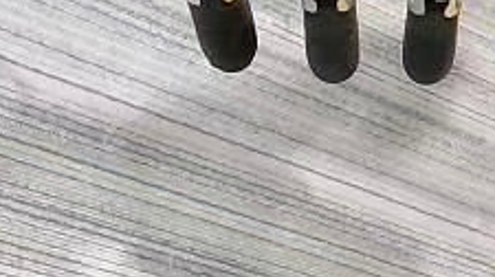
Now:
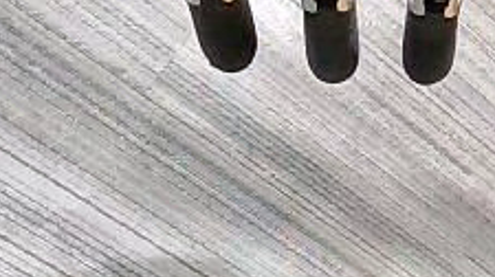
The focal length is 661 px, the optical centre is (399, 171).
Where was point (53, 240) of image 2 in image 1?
[125, 153]
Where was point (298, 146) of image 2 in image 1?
hidden
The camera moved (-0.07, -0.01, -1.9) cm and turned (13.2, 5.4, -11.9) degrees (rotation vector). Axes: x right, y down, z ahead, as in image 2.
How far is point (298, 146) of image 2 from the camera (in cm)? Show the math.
In image 1: hidden, so can't triangulate
Depth by eye: about 66.0 cm
